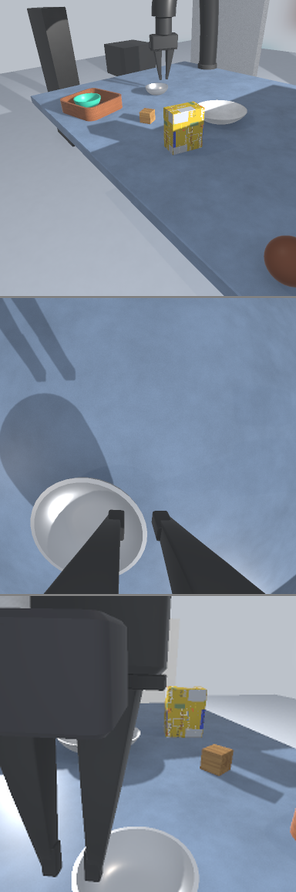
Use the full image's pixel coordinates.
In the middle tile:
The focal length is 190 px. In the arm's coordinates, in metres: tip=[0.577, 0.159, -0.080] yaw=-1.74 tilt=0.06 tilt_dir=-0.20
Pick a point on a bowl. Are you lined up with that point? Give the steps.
Bowl: pixel (80, 518)
Spot straight below the gripper: (136, 507)
Gap right in the picture ≈ -0.041 m
Gap up in the picture ≈ -0.021 m
Picture right, in the arm's axes = (cos(yaw), sin(yaw)) = (cos(-1.74), sin(-1.74)) = (-0.168, -0.986)
Picture up, in the arm's axes = (-sin(yaw), cos(yaw)) = (0.986, -0.168)
Move = gap right * picture right + gap up * picture up = -0.041 * (-0.168, -0.986) + (-0.021) * (0.986, -0.168) = (-0.014, 0.044) m
Goal = tip + move = (0.577, 0.159) + (-0.014, 0.044) = (0.563, 0.203) m
Length of the move = sqrt((-0.014)^2 + 0.044^2) = 0.046 m
Lined up (within 0.02 m)? 0.046 >= 0.02, so no
